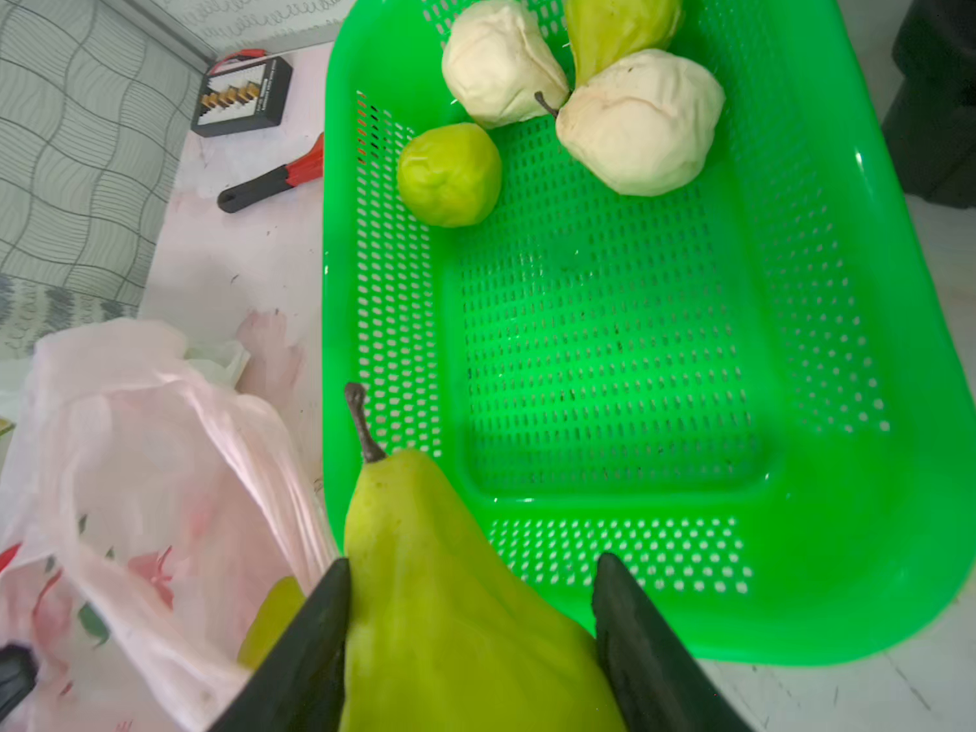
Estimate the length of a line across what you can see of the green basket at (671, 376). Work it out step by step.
Physical span ≈ 26.8 cm
Opposite edges: (324, 308), (938, 308)
Apparent span = 938 − 324 = 614 px
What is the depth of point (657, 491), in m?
0.250
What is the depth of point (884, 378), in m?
0.155
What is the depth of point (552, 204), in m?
0.309
